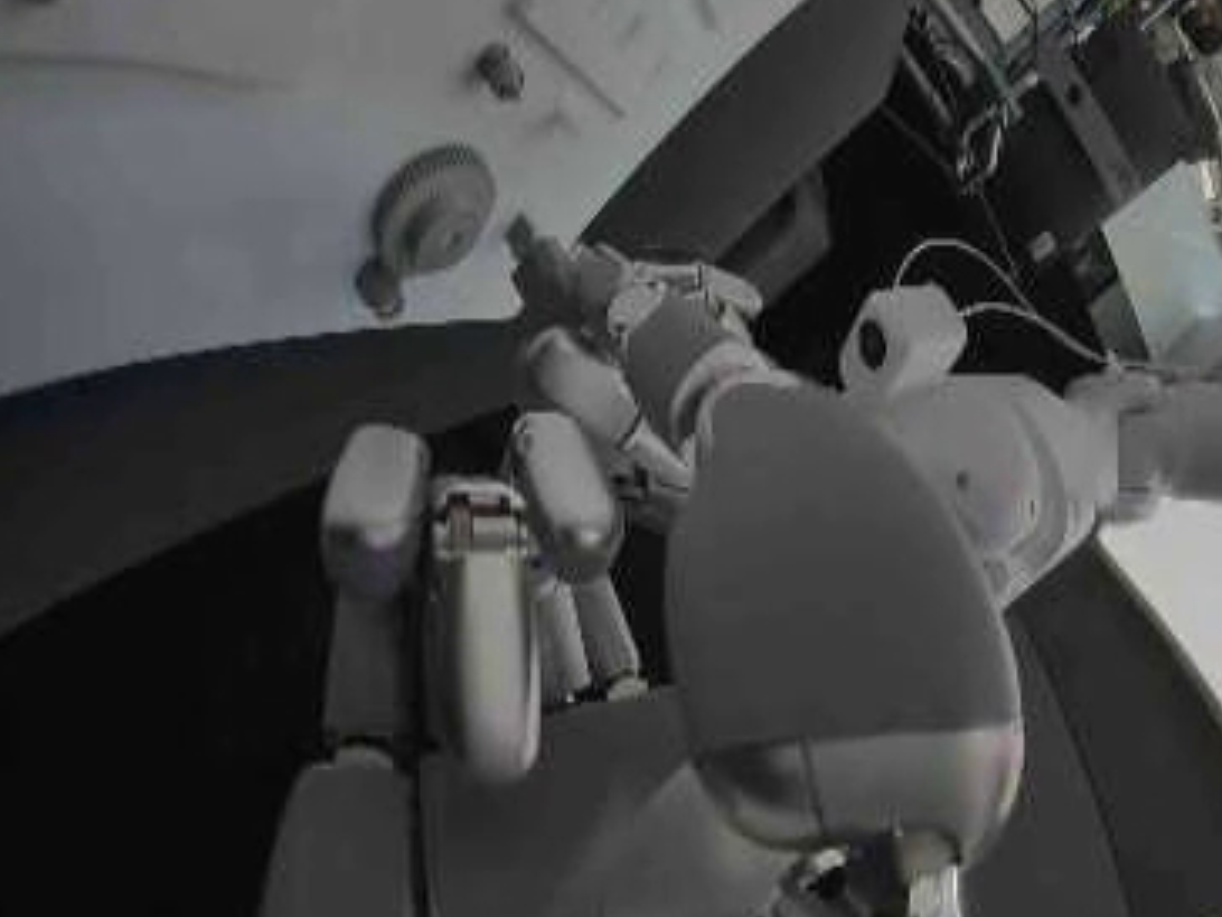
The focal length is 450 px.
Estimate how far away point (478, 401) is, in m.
0.47
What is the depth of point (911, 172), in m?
2.44
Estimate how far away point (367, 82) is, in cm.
11.6
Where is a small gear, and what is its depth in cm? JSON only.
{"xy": [451, 199], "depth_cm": 17.6}
